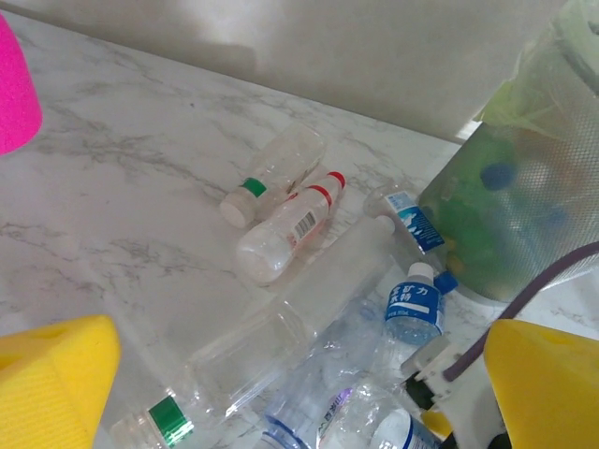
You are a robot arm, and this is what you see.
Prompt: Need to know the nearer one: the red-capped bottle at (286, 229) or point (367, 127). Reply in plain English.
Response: The red-capped bottle at (286, 229), by the look of it.

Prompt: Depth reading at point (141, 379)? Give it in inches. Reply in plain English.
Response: Approximately 12.5 in.

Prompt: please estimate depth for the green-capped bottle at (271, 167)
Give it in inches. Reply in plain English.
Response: 17.2 in, roughly.

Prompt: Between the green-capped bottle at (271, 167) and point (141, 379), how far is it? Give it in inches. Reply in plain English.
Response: Somewhere around 10.1 in.

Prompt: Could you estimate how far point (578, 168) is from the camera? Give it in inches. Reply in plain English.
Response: It's roughly 13.2 in from the lens.

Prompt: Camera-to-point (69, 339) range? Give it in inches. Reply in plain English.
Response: 3.0 in, roughly.

